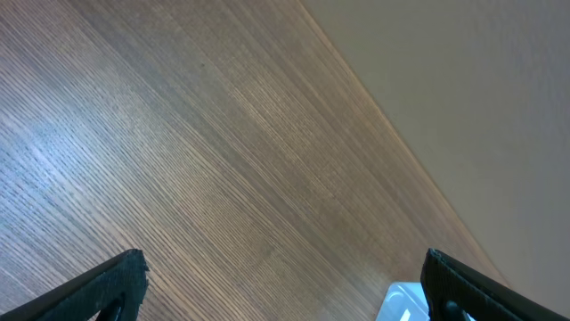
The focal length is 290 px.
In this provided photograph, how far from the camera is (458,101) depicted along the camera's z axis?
386 millimetres

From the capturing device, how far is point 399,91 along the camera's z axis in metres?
0.425

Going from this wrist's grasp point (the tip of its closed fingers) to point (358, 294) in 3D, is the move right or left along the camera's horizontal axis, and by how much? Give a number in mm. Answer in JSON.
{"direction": "right", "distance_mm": 85}

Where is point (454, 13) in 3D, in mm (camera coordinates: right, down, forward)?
(196, -171, 332)

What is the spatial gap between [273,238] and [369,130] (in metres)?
0.226

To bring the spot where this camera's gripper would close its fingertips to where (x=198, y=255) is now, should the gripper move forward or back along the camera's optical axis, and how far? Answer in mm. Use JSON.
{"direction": "forward", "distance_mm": 160}

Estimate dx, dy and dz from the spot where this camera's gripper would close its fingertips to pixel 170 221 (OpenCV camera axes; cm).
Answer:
(-10.0, 1.9, 15.6)

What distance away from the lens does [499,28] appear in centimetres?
31.5

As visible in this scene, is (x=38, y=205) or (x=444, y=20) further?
(x=444, y=20)

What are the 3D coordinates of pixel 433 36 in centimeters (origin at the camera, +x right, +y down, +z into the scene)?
(18.4, -15.7, 35.8)

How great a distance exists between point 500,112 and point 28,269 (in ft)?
1.628

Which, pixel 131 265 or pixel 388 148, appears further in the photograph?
pixel 388 148

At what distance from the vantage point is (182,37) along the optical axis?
0.309 metres

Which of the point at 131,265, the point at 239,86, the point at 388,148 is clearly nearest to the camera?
the point at 131,265

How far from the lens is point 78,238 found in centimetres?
21.5

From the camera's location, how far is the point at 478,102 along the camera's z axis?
0.370m

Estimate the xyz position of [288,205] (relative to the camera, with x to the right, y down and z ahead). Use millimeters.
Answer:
(2, 48, 319)

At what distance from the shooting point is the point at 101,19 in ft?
0.886

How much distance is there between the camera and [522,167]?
1.261ft

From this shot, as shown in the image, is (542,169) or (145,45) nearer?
(145,45)

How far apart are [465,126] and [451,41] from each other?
11.9 cm

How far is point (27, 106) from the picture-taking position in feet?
0.725

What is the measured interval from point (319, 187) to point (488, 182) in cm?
27.2

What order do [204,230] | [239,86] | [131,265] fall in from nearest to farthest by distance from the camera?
1. [131,265]
2. [204,230]
3. [239,86]

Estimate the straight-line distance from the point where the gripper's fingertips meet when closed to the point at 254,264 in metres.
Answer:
0.198

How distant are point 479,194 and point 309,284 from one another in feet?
1.049

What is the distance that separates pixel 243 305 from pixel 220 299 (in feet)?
0.077
